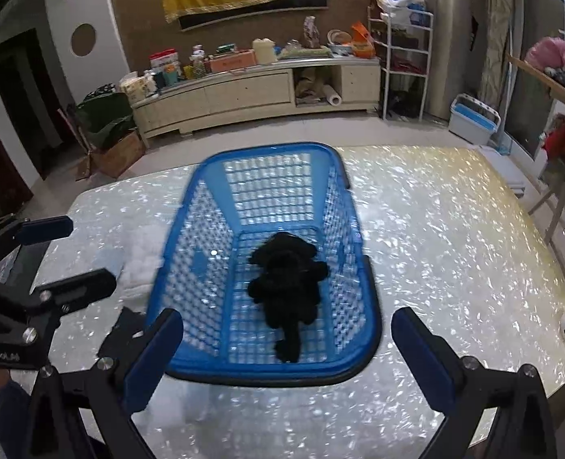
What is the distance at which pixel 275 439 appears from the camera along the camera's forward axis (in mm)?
200

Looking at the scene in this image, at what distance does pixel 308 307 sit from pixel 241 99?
156.3cm

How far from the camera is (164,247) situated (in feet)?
0.723

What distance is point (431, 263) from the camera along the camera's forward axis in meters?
0.318

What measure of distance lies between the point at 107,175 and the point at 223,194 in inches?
69.19

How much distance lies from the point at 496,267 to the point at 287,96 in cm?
154.7

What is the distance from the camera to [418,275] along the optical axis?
0.309m

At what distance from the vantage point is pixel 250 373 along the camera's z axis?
0.141 meters

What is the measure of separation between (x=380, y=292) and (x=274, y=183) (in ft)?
0.674

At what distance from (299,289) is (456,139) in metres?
1.730

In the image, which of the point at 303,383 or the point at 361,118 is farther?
the point at 361,118

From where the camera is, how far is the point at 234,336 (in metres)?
0.285

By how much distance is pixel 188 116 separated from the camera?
1.519 m

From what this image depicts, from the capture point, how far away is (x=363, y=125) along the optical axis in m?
1.469

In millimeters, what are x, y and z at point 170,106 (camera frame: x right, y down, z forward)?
(-766, -846, 1433)

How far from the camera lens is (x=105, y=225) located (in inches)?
18.43

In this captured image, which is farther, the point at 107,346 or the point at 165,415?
the point at 107,346

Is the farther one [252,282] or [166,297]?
[252,282]

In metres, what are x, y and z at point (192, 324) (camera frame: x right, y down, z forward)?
(-0.093, 0.096, 0.230)

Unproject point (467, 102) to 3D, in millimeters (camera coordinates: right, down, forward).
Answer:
(1320, -932, 1251)

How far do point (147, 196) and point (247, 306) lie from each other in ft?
1.234

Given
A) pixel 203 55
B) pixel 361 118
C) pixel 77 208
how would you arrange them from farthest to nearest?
pixel 361 118 > pixel 203 55 > pixel 77 208

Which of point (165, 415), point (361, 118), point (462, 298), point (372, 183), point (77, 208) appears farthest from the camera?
point (361, 118)
